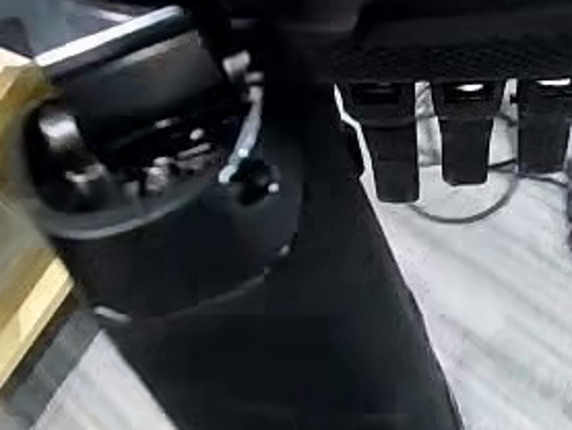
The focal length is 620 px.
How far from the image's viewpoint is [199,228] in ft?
0.24

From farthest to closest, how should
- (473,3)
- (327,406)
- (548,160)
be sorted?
(548,160) → (327,406) → (473,3)

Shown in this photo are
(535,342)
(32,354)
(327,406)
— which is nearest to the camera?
(327,406)

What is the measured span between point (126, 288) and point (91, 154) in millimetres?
16

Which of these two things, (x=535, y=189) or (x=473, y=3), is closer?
(x=473, y=3)

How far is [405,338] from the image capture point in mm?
95

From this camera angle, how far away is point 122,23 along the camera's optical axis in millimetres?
72

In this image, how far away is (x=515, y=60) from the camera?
0.07 m

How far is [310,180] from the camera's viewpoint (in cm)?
8.0

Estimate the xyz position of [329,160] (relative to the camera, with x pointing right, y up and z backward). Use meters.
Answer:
(0.006, 0.007, -0.082)

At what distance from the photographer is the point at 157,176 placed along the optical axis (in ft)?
0.25

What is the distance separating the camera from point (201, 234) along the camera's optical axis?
7.3 centimetres

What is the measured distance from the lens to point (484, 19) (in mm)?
66

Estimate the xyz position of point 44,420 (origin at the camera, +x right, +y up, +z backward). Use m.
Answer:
(-0.325, -0.284, -0.927)

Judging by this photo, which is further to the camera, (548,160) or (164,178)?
(548,160)

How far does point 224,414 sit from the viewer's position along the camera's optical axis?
88mm

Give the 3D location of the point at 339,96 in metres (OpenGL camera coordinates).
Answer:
(0.008, 0.017, -0.090)

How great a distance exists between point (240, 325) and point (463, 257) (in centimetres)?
62.0

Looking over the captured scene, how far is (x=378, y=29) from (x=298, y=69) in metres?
0.01

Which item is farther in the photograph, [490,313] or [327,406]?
[490,313]

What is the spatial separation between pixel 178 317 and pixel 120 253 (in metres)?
0.01

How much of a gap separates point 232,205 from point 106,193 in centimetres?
1.5

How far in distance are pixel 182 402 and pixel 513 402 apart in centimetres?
58.3
